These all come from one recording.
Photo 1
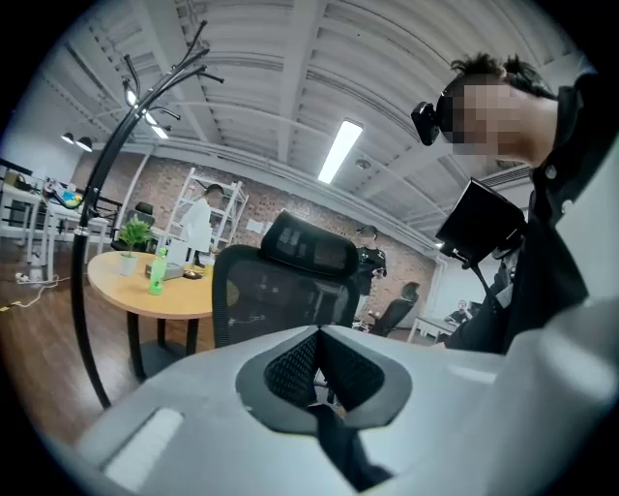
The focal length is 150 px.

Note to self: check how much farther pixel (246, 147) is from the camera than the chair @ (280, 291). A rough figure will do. 2.1 meters
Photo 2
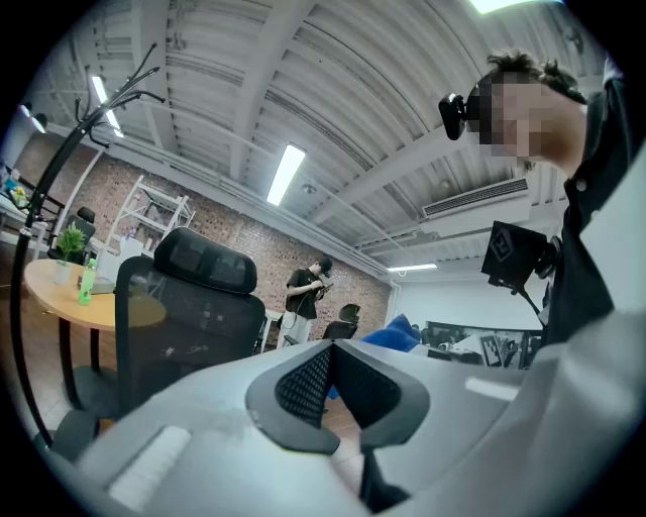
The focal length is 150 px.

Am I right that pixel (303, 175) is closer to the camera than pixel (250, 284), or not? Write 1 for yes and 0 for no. 0
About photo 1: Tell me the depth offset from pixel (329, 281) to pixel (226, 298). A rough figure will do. -0.2 meters
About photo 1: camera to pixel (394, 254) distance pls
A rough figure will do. 3.4 meters
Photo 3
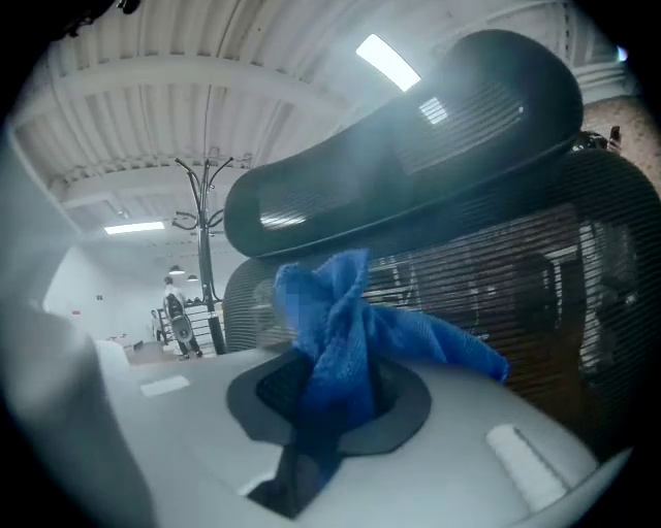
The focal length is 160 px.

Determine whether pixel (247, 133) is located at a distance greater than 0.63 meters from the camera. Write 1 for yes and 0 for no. 1
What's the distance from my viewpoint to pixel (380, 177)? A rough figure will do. 0.1 meters
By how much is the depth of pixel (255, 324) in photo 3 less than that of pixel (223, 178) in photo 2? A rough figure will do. 1.9 meters
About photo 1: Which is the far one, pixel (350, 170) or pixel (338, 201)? Pixel (338, 201)
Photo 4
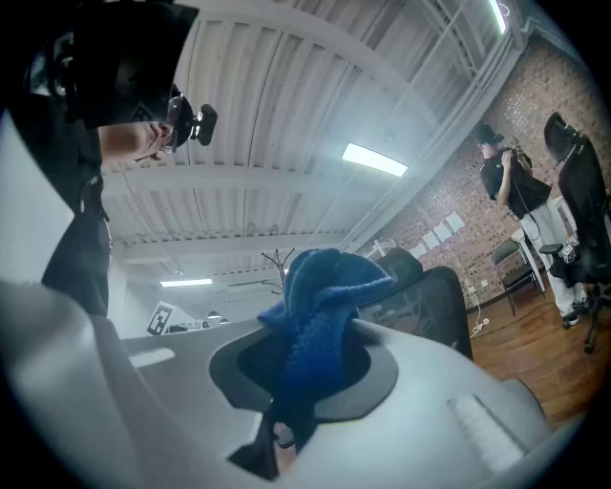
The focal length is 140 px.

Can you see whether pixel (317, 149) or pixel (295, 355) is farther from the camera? Pixel (317, 149)
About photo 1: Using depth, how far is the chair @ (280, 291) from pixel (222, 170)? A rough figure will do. 3.3 meters
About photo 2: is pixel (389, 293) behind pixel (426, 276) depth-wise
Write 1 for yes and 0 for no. 1
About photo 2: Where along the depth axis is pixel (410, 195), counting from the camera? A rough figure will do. 2.0 meters
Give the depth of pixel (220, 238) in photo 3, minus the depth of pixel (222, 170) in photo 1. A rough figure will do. 1.2 meters
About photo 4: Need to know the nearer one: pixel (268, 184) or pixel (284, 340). Pixel (284, 340)
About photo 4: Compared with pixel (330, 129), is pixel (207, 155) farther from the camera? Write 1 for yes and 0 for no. 0
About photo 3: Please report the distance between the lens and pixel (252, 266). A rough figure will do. 0.2 meters
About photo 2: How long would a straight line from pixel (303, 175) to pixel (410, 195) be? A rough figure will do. 1.5 meters
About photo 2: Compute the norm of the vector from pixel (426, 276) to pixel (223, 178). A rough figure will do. 4.9 meters
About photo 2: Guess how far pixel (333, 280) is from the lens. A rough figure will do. 3.6 meters
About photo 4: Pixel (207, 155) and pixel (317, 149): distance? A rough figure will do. 1.4 meters
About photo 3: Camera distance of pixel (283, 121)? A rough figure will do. 1.5 meters
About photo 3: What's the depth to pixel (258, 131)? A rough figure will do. 1.5 meters
